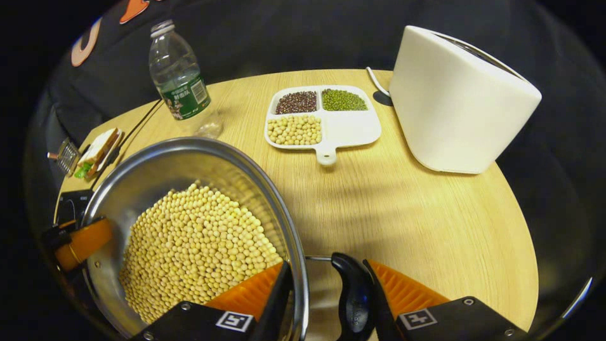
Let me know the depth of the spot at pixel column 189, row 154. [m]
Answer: 0.170
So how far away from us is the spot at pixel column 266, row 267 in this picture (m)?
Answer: 0.154
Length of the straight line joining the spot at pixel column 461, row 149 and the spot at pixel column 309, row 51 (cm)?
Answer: 43.4
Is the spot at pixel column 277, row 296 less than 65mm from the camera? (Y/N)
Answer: N
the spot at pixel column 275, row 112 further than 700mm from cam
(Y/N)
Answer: N
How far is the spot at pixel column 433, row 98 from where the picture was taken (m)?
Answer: 0.161
